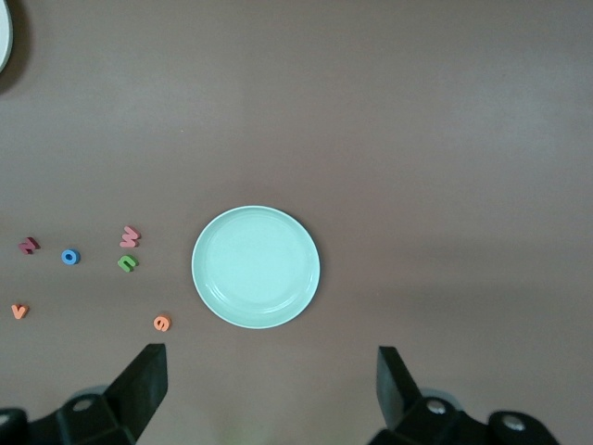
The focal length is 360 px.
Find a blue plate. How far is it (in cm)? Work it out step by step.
Position in the image: (256, 257)
Endpoints: (192, 267), (319, 267)
Size in pixels = 319 − 192 = 127 px
Actual size ≈ 19.8 cm
Depth = focal length × actual size / size in pixels = 360 × 19.8 / 127 = 56.1 cm
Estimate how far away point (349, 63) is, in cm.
51.8
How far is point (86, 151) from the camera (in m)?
0.56
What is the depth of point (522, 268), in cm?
56.3
